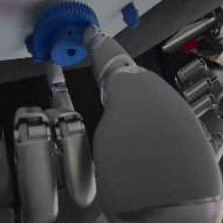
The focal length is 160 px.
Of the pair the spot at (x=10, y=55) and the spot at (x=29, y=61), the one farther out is the spot at (x=29, y=61).
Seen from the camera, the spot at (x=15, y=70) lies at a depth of 8 inches.
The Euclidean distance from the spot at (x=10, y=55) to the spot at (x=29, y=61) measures 2 inches.
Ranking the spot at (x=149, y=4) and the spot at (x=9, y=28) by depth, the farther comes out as the spot at (x=149, y=4).
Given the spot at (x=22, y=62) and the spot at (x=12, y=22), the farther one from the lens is the spot at (x=22, y=62).
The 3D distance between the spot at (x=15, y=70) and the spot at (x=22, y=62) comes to 1 inch.
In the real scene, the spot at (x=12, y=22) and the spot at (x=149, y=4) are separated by 7 inches, point to point.
